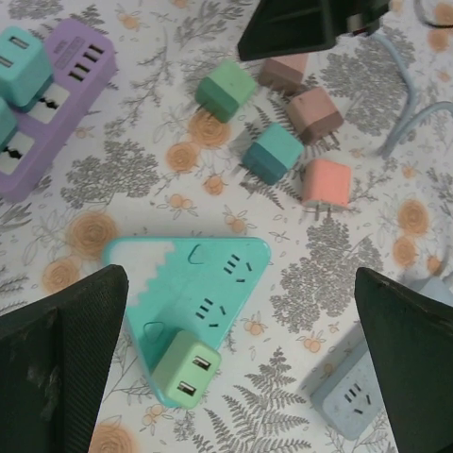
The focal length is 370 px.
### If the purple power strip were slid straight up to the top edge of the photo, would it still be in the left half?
Yes.

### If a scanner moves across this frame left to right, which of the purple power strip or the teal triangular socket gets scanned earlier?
The purple power strip.

